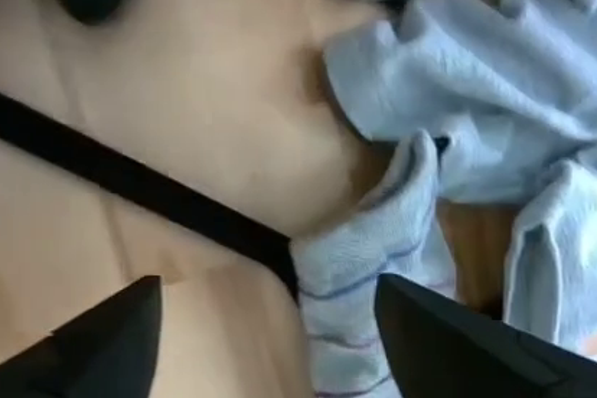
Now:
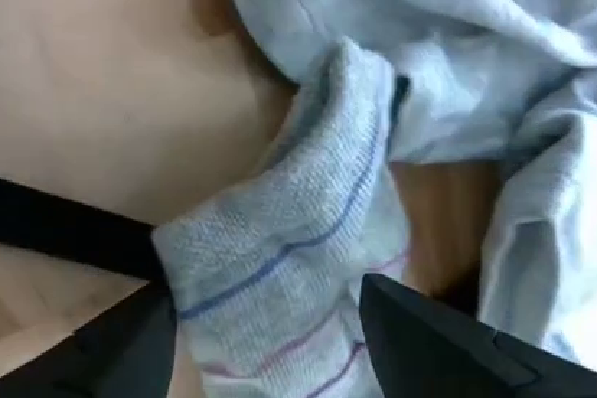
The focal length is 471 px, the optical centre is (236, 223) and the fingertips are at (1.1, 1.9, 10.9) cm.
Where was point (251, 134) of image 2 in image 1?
[340, 169]
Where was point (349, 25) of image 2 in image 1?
[406, 102]
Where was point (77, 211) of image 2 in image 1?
[233, 216]
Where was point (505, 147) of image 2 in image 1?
[524, 195]
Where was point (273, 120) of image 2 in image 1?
[352, 159]
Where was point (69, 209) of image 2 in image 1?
[229, 215]
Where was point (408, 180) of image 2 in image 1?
[449, 215]
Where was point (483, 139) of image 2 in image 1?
[506, 187]
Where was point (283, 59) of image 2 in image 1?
[361, 124]
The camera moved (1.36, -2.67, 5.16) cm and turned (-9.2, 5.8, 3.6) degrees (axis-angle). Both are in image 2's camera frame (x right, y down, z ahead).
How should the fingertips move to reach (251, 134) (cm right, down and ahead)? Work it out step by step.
Match in image 1: (340, 169)
Lens distortion: small
With the camera's turn undone = (340, 169) rotated by (9.2, -5.8, -3.6) degrees = (287, 87)
Disparity in y = 87 - 134 = -47 px
Pixels from centre = 87 - 223 = -136 px
Depth = (focal length * move down - pixels from centre * move ahead) / disparity = (471 * (-2.67) - (-136) * 5.16) / (-47) = (-1257.57 - (-701.76)) / (-47) = -555.81 / (-47) = 11.8 cm
Right of the camera = (x - centre x) * depth / focal length = (251 - 236) * 11.8 / 471 = 0.4 cm
Down from the camera = (y - centre y) * depth / focal length = (134 - 223) * 11.8 / 471 = -2.2 cm
From the fingertips = (right, down, depth) - fingertips = (0.4, -2.2, 11.8) - (1.1, 1.9, 10.9) = (-0.7, -4.1, 0.9) cm
Would the fingertips close on that exact spot? no
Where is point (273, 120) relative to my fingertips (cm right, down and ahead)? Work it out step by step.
Match in image 1: (352, 159)
Lens distortion: small
With the camera's turn undone = (352, 159) rotated by (9.2, -5.8, -3.6) degrees = (299, 76)
Disparity in y = 76 - 120 = -44 px
Pixels from centre = 76 - 223 = -147 px
Depth = (focal length * move down - pixels from centre * move ahead) / disparity = (471 * (-2.67) - (-147) * 5.16) / (-44) = (-1257.57 - (-758.52)) / (-44) = -499.05 / (-44) = 11.3 cm
Right of the camera = (x - centre x) * depth / focal length = (273 - 236) * 11.3 / 471 = 0.9 cm
Down from the camera = (y - centre y) * depth / focal length = (120 - 223) * 11.3 / 471 = -2.5 cm
From the fingertips = (right, down, depth) - fingertips = (0.9, -2.5, 11.3) - (1.1, 1.9, 10.9) = (-0.2, -4.4, 0.4) cm
Would the fingertips close on that exact spot? no
